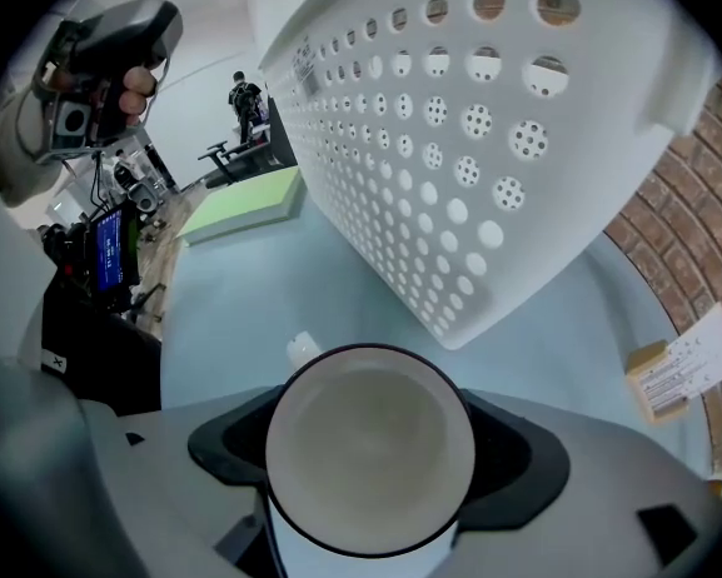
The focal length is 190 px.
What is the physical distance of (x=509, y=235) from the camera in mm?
49

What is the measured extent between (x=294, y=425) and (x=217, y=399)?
0.12 meters

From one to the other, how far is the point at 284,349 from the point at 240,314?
0.07 meters

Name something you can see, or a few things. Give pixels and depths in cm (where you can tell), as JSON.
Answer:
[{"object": "white perforated basket", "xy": [493, 139]}, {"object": "white cup", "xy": [368, 439]}, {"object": "cardboard tag", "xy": [675, 364]}, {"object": "light blue table", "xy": [282, 289], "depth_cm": 18.2}, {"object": "green mat", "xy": [244, 207], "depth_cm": 26.4}]

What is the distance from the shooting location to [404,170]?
76 mm

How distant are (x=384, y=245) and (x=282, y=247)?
0.14 metres

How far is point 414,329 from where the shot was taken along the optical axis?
14.3 centimetres

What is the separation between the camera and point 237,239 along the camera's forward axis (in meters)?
0.25

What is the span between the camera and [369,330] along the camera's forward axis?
14.7cm

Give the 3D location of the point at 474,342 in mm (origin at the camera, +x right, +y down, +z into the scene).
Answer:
(89, 41, 131)

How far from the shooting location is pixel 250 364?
0.14m

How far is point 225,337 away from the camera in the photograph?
160 mm

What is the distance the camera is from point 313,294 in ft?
0.57

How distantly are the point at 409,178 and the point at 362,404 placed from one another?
0.346 ft

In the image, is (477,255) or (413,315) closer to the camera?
(477,255)

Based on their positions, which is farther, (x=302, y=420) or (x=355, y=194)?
(x=355, y=194)

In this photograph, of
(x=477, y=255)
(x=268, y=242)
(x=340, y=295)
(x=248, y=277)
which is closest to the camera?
(x=477, y=255)

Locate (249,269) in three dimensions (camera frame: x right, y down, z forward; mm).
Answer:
(-132, -24, 206)
